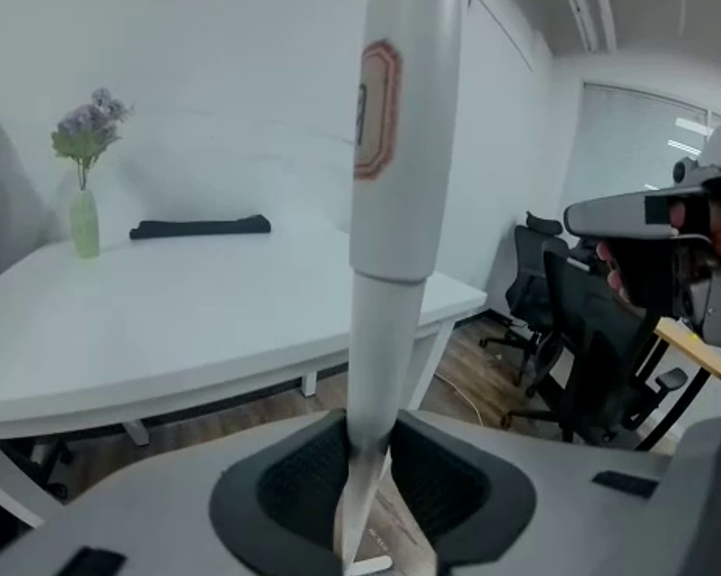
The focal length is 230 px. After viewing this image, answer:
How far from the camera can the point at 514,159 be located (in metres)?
1.421

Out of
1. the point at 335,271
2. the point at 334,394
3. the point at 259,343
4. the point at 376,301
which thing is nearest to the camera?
the point at 376,301

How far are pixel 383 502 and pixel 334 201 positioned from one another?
1.106 meters

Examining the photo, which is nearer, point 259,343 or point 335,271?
point 259,343

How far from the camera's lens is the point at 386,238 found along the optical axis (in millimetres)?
61

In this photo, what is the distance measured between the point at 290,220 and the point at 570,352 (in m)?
1.106

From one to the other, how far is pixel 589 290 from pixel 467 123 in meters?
0.994

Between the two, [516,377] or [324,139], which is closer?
[324,139]

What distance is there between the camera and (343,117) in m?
0.697

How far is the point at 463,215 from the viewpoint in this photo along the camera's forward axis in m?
1.305

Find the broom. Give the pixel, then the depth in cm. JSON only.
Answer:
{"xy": [397, 131], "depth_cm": 5.3}

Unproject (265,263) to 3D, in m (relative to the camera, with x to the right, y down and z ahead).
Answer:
(-0.169, -0.044, 0.404)

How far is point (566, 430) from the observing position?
0.768 metres

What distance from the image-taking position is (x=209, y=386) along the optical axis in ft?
0.594

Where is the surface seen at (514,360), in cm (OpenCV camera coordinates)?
(119.1, 55.7, 156.4)

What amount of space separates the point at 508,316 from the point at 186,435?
260.4cm

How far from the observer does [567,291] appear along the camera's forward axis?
2.291ft

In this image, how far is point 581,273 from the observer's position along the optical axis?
564 mm
